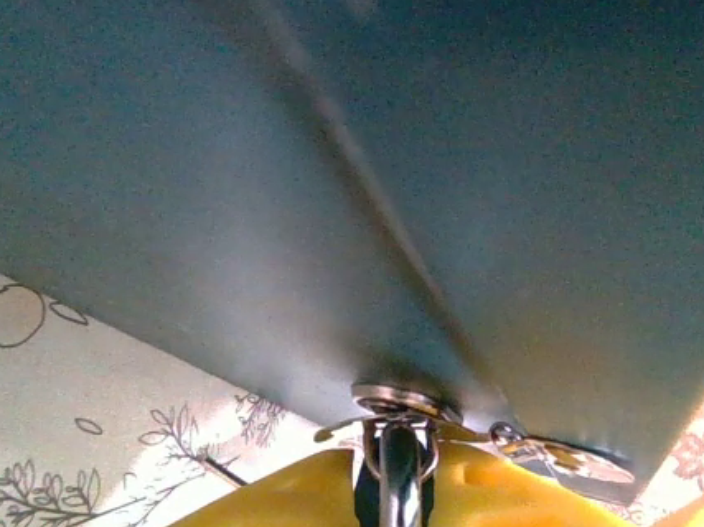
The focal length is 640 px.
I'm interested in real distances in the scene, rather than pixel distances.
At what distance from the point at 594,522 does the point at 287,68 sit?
5.8cm

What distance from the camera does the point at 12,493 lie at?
82 mm

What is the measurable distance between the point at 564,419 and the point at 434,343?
26 mm

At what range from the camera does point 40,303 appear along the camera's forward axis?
0.270 ft

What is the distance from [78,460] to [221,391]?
0.109 ft

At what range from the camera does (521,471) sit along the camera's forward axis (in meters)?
0.08

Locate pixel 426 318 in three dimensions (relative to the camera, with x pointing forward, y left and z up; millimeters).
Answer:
(64, -7, -5)

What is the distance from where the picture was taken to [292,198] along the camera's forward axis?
49 mm

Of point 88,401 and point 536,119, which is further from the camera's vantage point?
point 88,401

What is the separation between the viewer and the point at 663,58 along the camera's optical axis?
34mm

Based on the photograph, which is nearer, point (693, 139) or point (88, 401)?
point (693, 139)

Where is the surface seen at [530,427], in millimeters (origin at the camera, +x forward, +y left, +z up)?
(89, -25, -23)

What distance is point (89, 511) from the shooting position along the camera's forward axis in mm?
94

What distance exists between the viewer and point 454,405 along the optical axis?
0.282 ft

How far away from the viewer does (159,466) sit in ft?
0.35

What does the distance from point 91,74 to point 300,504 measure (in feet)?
0.18

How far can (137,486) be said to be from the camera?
103mm

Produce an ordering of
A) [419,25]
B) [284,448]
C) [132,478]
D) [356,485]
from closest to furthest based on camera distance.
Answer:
[419,25], [356,485], [132,478], [284,448]

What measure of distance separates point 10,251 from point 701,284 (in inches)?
2.64

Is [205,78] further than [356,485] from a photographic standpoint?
No

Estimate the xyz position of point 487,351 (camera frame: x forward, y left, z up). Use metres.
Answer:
(0.068, -0.014, -0.009)

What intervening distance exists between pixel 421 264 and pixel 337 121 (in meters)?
0.02

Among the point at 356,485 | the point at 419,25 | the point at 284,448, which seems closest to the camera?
the point at 419,25
